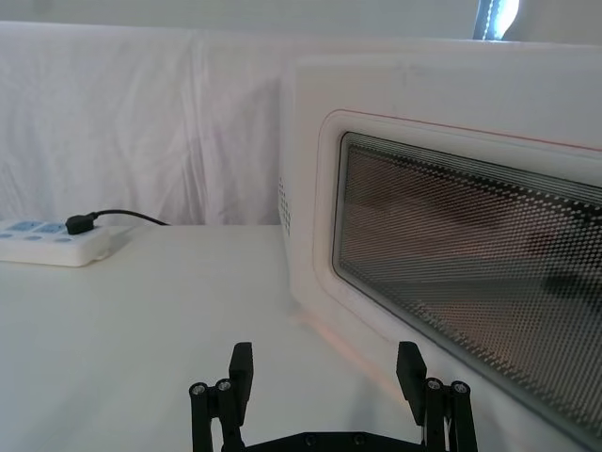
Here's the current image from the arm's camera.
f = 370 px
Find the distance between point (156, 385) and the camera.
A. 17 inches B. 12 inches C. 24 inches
B
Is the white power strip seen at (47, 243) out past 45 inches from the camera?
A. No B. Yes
A
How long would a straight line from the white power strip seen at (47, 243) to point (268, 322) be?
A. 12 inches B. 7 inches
A
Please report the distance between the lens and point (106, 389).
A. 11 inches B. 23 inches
A
